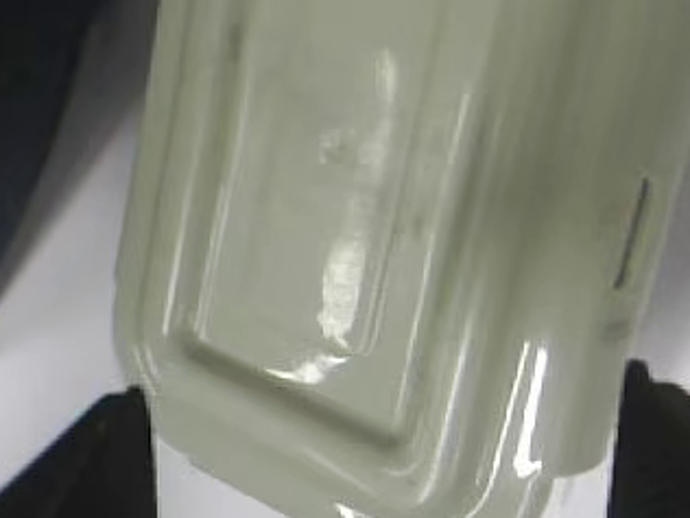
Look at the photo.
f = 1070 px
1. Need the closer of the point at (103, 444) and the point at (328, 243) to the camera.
The point at (103, 444).
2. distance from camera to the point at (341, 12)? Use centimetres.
18.4 centimetres.
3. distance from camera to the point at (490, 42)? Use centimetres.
16.9 centimetres.
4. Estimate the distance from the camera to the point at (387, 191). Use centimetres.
18.2 centimetres.
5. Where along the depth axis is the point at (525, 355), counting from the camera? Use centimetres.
17.3 centimetres.
